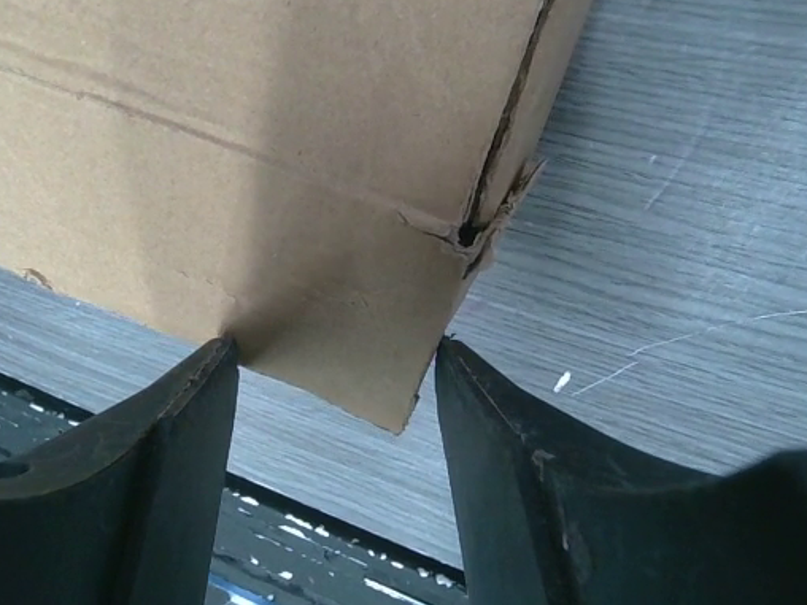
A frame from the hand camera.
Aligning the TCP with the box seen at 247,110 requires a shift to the left.
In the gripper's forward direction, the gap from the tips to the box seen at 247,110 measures 2.1 centimetres.
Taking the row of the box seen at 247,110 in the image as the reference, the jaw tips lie below it.
